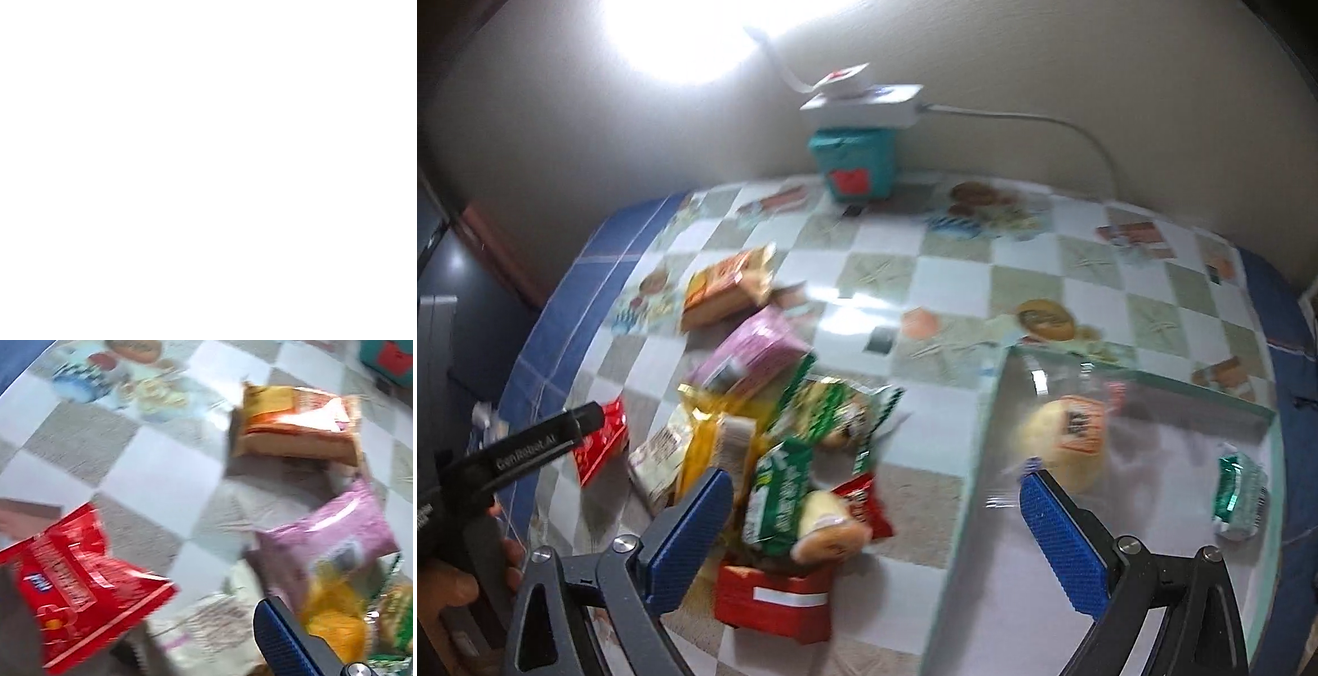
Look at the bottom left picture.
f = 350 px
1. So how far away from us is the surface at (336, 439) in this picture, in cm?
22.3
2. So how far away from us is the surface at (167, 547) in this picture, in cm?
21.3
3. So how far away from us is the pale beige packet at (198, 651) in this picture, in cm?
17.5
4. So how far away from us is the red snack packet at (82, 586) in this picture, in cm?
15.5
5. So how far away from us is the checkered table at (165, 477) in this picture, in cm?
23.1
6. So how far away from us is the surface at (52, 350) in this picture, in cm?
25.8
